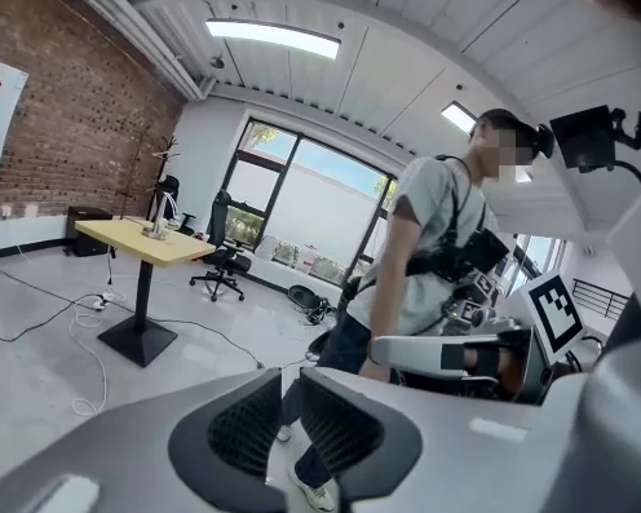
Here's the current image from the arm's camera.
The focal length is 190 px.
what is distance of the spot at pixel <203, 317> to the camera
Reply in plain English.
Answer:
Looking through the camera, the spot at pixel <203, 317> is about 1515mm away.
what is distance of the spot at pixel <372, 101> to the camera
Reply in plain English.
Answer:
Looking through the camera, the spot at pixel <372, 101> is about 2125mm away.
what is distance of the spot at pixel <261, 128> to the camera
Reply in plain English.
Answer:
Looking through the camera, the spot at pixel <261, 128> is about 3018mm away.
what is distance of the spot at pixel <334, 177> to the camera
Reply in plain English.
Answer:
Looking through the camera, the spot at pixel <334, 177> is about 3287mm away.
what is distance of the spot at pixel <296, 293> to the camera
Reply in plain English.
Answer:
Looking through the camera, the spot at pixel <296, 293> is about 3066mm away.
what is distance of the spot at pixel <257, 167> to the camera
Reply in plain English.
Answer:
Looking through the camera, the spot at pixel <257, 167> is about 3092mm away.
